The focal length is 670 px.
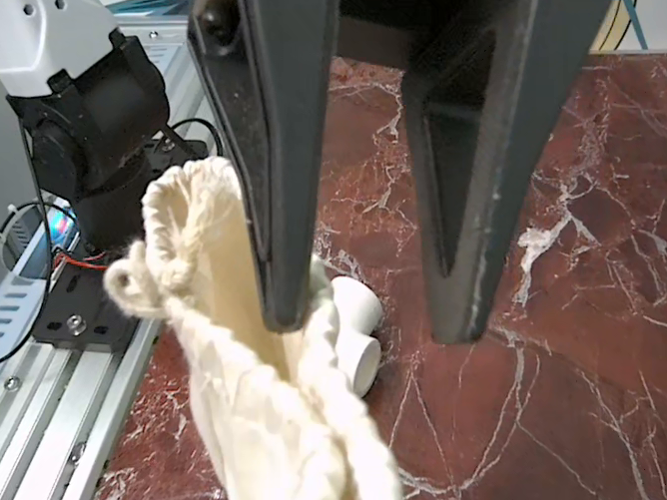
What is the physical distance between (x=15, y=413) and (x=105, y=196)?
0.462 ft

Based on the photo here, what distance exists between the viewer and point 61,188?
429mm

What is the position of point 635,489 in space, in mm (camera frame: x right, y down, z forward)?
(157, 115, 357)

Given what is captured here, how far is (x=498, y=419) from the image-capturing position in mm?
392

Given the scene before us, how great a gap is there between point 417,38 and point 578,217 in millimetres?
354

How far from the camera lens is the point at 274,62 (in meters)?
0.114

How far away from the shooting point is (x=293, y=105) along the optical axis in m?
0.116

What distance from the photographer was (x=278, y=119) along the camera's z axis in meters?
0.116

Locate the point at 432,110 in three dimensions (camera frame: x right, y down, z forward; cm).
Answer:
(2.5, -3.3, 16.6)

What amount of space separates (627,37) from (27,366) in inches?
24.01

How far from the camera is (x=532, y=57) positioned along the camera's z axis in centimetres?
12.8

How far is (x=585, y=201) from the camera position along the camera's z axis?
1.617 ft

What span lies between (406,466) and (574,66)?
289 mm

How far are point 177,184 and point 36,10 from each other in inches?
11.02

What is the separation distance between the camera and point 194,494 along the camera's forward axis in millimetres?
385

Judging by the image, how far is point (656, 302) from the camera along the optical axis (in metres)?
0.428

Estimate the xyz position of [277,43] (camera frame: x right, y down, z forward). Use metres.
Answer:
(-0.010, -0.033, 0.114)
